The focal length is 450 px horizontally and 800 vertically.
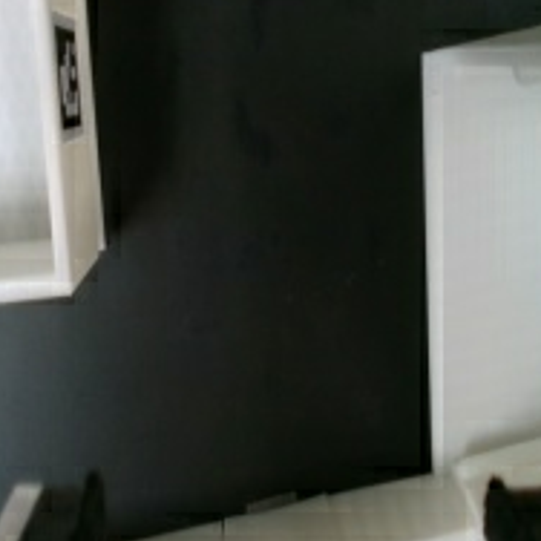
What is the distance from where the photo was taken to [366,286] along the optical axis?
8.31 inches

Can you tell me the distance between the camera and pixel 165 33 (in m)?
0.190

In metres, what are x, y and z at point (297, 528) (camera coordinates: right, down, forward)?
(0.013, 0.068, 0.212)

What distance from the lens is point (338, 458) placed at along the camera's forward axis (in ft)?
0.728

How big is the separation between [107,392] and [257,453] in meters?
0.072

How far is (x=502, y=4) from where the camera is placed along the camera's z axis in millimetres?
198

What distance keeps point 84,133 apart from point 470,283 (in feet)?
0.570

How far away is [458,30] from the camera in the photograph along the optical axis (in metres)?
0.198

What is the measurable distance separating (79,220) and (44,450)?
0.078 metres

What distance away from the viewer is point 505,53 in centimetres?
19.5

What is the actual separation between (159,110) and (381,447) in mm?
137

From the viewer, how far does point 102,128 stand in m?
0.193

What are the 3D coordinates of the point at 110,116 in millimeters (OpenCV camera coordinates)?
(-68, -37, 193)

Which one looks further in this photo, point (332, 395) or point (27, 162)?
point (332, 395)

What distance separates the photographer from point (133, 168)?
19.6 cm

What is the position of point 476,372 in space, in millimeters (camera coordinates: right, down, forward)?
(99, 28, 221)

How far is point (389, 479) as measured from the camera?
22.5 centimetres

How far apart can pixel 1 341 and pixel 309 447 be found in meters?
0.144

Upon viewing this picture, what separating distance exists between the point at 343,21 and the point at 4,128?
5.72 inches
